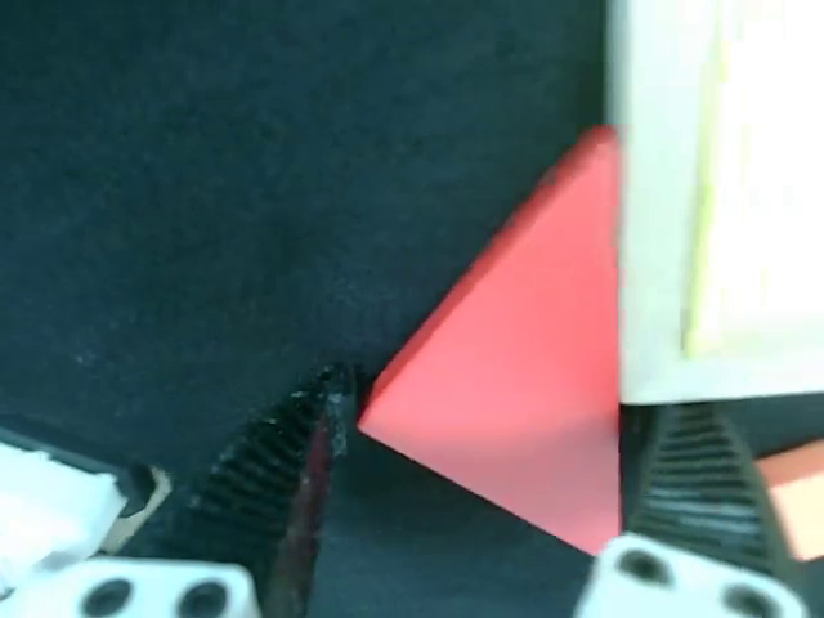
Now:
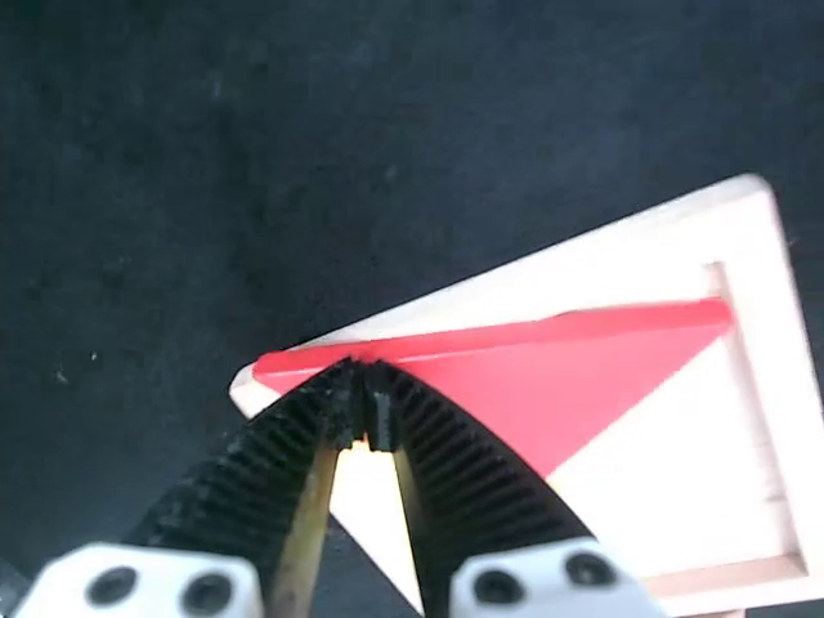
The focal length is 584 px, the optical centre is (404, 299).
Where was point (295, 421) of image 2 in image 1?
on the gripper
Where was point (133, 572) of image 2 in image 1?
on the gripper
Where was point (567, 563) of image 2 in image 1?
on the gripper
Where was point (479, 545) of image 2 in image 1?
on the gripper
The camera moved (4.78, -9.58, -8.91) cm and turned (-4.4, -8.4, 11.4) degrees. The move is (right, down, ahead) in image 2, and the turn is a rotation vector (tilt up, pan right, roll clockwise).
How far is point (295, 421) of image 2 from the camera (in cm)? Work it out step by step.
Match in image 1: it moves with the camera, so can't triangulate
Estimated depth ~ 10.8 cm
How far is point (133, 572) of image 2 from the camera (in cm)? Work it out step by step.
Match in image 1: it moves with the camera, so can't triangulate
Estimated depth ~ 7.4 cm
